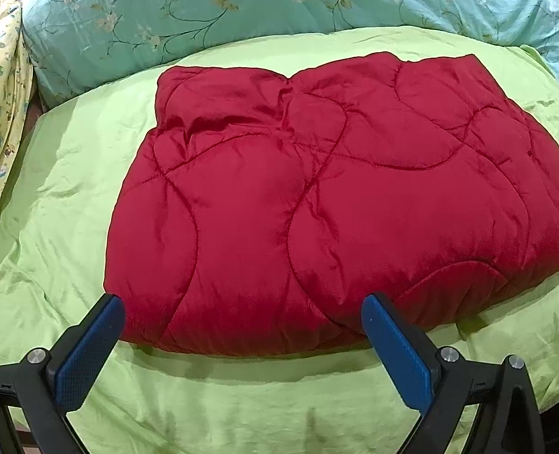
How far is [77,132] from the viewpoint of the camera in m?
0.445

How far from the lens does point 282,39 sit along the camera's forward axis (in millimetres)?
509

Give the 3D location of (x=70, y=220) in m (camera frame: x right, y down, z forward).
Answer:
(-0.298, -0.006, 0.320)

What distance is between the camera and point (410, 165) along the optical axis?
0.191m

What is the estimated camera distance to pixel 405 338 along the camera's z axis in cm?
7.8

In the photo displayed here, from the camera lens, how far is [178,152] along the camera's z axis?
23.3 cm

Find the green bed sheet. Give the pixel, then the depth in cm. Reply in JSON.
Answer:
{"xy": [211, 411], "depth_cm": 19.7}

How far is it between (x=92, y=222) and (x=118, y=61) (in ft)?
1.449

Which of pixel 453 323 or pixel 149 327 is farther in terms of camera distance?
pixel 453 323

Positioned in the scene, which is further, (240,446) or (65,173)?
(65,173)

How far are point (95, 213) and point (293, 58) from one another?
1.468ft

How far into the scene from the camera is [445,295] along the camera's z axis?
16.1cm

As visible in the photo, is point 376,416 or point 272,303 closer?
point 272,303

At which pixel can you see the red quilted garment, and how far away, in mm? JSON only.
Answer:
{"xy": [347, 207], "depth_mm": 181}

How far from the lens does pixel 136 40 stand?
0.460 m

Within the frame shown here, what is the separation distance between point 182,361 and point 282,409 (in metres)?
0.096

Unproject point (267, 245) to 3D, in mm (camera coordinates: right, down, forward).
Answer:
(-7, 12, 175)

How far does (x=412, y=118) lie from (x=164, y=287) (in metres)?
0.243

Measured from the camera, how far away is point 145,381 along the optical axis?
202 mm
